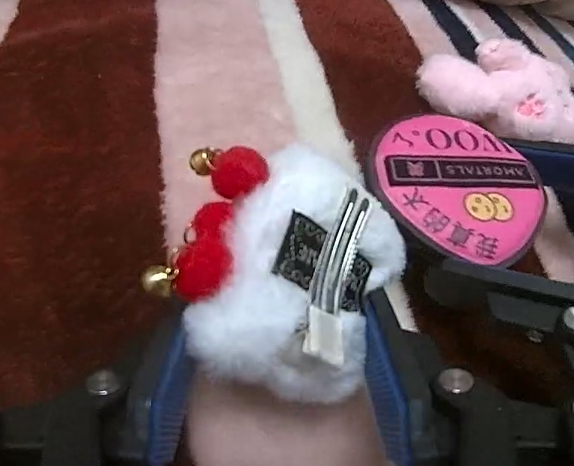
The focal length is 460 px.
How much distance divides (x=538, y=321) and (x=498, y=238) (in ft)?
0.109

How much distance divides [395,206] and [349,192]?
3.3 cm

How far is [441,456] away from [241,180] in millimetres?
74

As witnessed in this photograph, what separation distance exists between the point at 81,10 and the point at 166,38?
0.049m

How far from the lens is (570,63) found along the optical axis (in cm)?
31.0

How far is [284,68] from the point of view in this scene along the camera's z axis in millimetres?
202

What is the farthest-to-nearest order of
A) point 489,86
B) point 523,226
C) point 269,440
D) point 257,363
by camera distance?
point 489,86 → point 523,226 → point 269,440 → point 257,363

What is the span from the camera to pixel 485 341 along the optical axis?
0.500 feet

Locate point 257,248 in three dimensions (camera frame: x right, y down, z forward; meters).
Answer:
(-0.006, 0.003, 0.099)

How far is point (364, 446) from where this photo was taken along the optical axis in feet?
0.410

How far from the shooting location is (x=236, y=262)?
98mm

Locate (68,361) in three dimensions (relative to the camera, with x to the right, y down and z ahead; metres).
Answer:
(-0.061, 0.038, 0.115)

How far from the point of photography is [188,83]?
18.0cm

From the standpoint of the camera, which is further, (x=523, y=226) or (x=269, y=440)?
(x=523, y=226)

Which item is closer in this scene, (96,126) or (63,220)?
(63,220)

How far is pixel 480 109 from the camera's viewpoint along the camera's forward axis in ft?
0.656

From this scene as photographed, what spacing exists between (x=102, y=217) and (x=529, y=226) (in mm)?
142

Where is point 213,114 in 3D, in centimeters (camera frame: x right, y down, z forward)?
(-2.9, -4.7, 17.5)

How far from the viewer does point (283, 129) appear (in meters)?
0.181

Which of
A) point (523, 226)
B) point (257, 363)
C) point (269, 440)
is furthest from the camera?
point (523, 226)

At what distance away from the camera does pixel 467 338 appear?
0.498ft

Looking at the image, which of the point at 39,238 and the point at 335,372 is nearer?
the point at 335,372

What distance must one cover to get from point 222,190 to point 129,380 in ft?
0.162
